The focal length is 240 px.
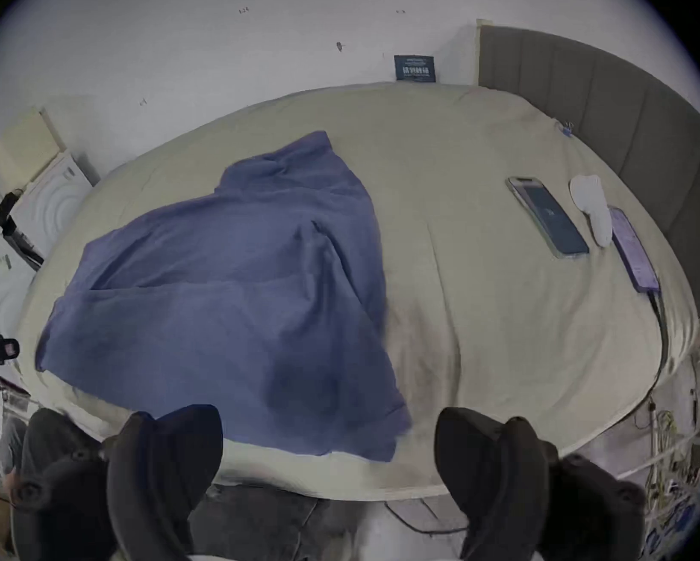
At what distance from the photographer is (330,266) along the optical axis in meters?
0.21

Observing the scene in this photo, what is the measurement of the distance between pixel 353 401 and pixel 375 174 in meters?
0.28

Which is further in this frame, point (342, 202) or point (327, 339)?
point (342, 202)

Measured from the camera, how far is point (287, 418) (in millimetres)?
155

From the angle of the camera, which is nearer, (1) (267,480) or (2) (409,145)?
(1) (267,480)

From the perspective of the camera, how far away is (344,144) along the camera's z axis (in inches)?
14.96

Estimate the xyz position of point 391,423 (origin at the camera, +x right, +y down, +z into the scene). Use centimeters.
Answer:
(3.1, 10.0, 15.0)

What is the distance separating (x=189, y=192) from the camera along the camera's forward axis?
0.37 metres

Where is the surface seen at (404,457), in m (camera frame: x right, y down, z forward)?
(0.042, 0.124, 0.140)

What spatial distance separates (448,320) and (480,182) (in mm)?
219

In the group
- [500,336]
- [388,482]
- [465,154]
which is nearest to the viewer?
[388,482]

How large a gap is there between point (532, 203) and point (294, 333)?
1.114ft

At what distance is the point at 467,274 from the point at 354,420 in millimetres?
163

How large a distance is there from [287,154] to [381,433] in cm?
37.8

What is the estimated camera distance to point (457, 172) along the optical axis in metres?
0.31

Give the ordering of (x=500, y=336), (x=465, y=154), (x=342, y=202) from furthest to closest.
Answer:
(x=465, y=154), (x=342, y=202), (x=500, y=336)

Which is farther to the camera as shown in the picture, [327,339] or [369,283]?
[369,283]

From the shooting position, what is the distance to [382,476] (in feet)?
0.44

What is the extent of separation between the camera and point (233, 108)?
2.815 ft

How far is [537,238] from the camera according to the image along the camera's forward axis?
0.769ft

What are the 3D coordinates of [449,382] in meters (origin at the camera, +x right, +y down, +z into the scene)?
(0.077, 0.076, 0.165)

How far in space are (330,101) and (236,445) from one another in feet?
2.70

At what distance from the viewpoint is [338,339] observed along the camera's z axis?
183 millimetres
